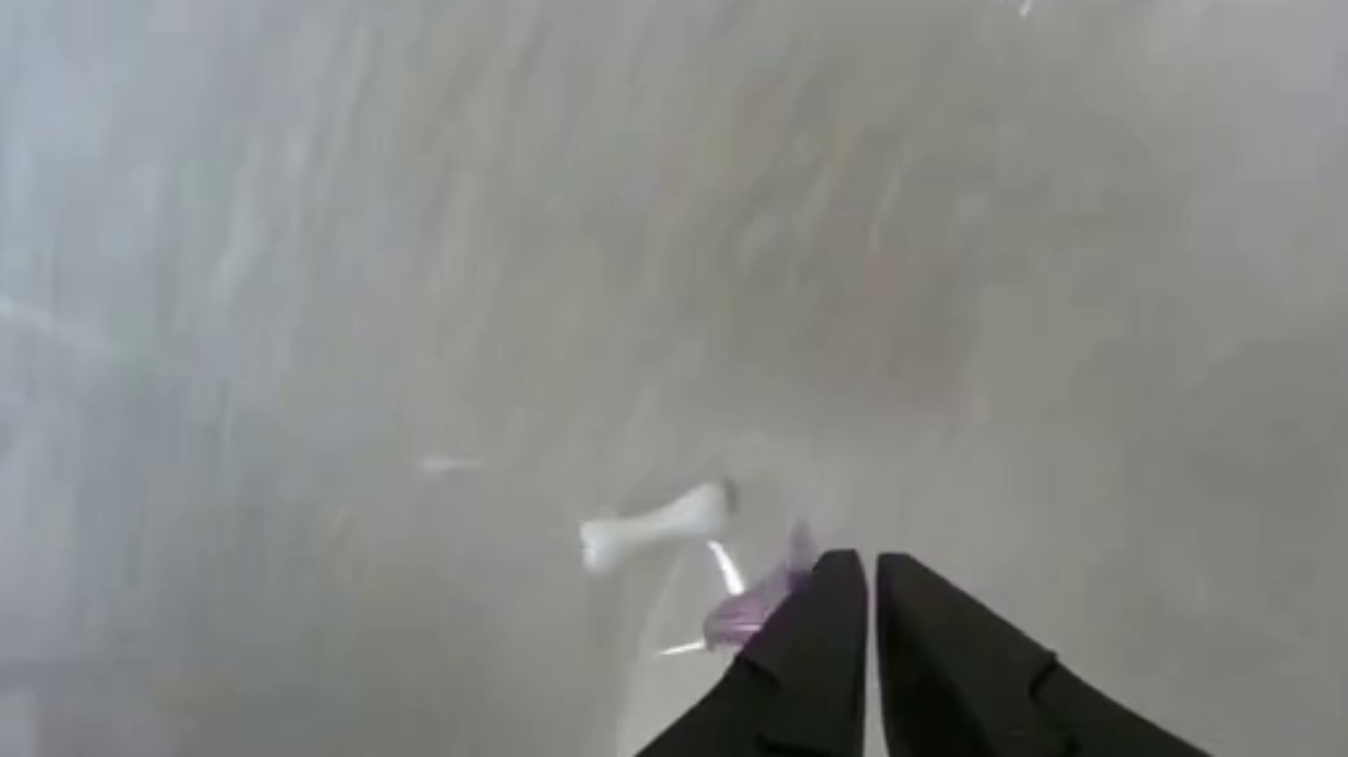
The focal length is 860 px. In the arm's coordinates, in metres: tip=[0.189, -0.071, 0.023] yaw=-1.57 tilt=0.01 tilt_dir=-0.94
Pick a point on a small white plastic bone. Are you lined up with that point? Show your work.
Small white plastic bone: at (689, 520)
Where the gripper would land: (855, 496)
Offset right in the picture ≈ -0.027 m
Offset up in the picture ≈ -0.004 m
Picture right, in the arm's axes = (cos(yaw), sin(yaw)) = (cos(-1.57), sin(-1.57)) = (0.001, -1.000)
Picture up, in the arm's axes = (-sin(yaw), cos(yaw)) = (1.000, 0.001)
Move = offset right × picture right + offset up × picture up = -0.027 × (0.001, -1.000) + (-0.004) × (1.000, 0.001) = (-0.004, 0.027) m
New position = tip + move = (0.189, -0.071) + (-0.004, 0.027) = (0.185, -0.044) m
Length of the move = √((-0.004)² + 0.027²) = 0.027 m
Lined up (within 0.02 m)? 0.027 ≥ 0.02, so no
